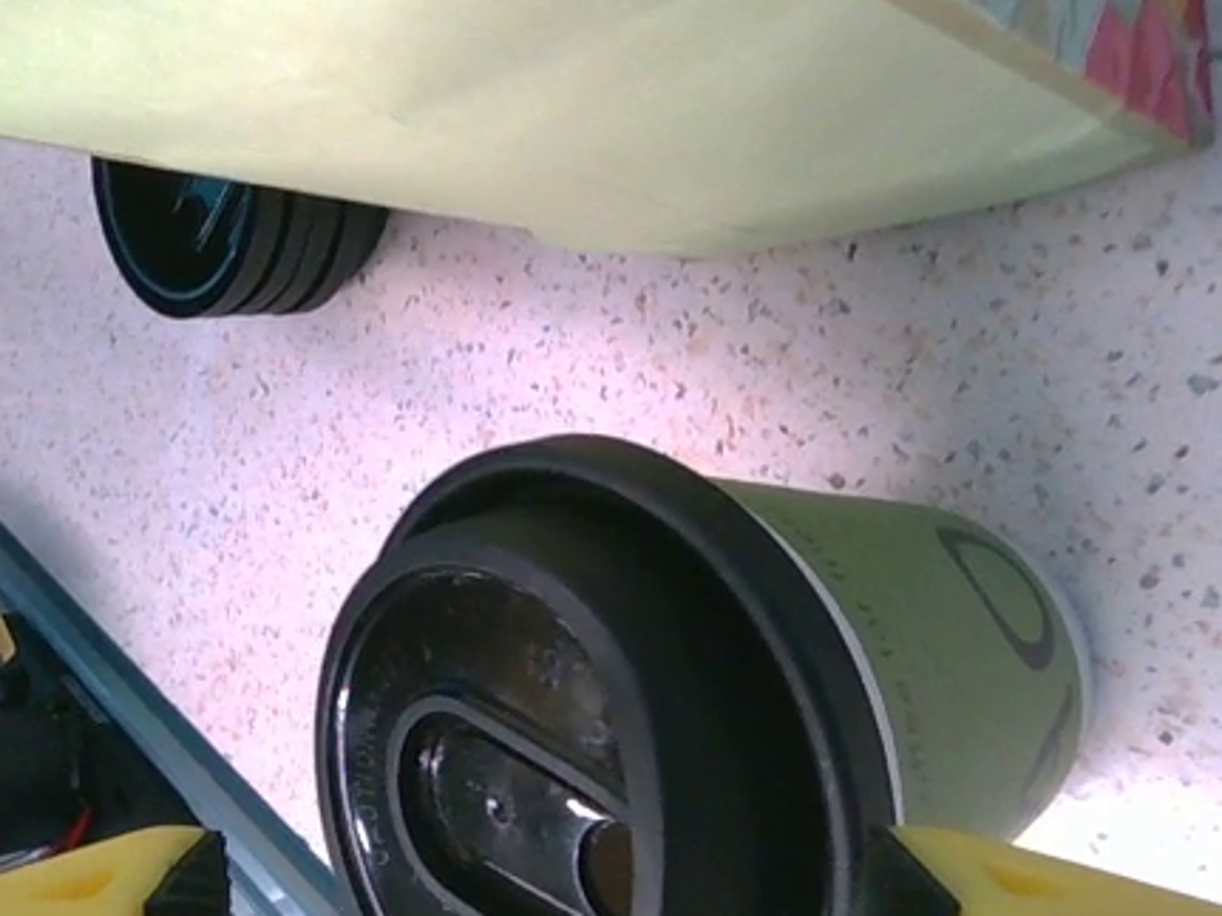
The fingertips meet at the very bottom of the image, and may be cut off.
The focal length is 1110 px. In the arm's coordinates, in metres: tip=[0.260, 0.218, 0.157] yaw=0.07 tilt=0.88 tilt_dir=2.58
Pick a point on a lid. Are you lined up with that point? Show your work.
Lid: pixel (593, 769)
Where the gripper would land if lowered vertically: (712, 817)
Gap right in the picture ≈ -0.015 m
Gap up in the picture ≈ 0.002 m
Picture right, in the arm's axes = (cos(yaw), sin(yaw)) = (cos(0.07), sin(0.07)) = (0.998, 0.070)
Picture up, in the arm's axes = (-sin(yaw), cos(yaw)) = (-0.070, 0.998)
Move = gap right × picture right + gap up × picture up = -0.015 × (0.998, 0.070) + 0.002 × (-0.070, 0.998) = (-0.015, 0.001) m
Goal = tip + move = (0.260, 0.218) + (-0.015, 0.001) = (0.245, 0.219) m
Distance to move = √((-0.015)² + 0.001²) = 0.015 m
Lined up (within 0.02 m)? 0.015 < 0.02, so yes
